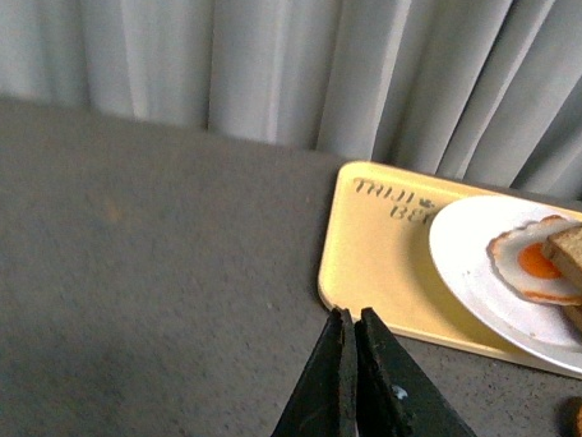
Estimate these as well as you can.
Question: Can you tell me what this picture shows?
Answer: A black gripper reaches over a dark tabletop with a yellow board and a white plate of food on it, in front of a grey curtain.

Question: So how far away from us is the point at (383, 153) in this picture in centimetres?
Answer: 61.2

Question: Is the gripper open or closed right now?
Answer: It looks closed or nearly closed.

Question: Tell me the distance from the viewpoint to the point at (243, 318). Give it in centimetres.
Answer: 36.3

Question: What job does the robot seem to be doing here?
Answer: Probably handling food or tableware

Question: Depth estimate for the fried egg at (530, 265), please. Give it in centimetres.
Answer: 42.6

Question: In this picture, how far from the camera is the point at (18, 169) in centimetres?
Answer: 47.8

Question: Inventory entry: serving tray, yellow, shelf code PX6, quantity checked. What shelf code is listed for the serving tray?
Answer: PX6

